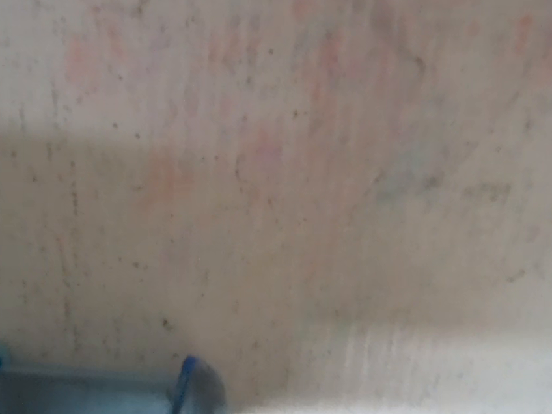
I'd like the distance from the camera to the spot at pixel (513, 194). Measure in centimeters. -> Roughly 9.9 cm
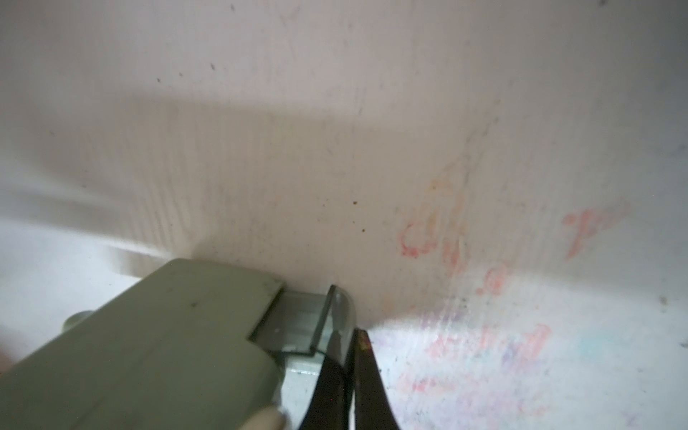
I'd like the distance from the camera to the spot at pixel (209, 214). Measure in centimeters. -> Roughly 9.2 cm
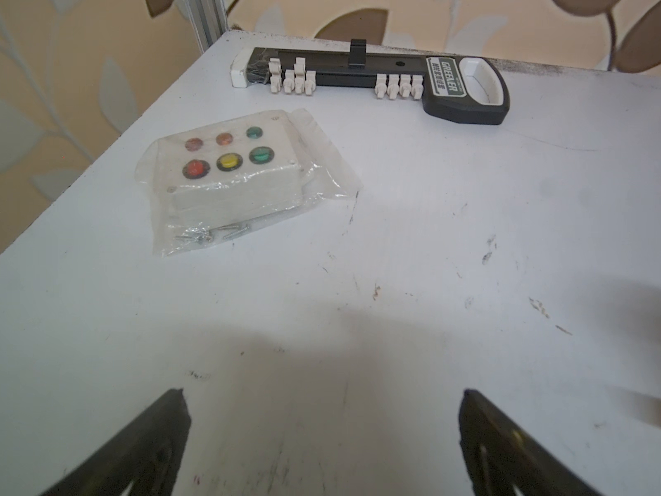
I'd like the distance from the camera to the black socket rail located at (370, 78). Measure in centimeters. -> Roughly 28.6 cm
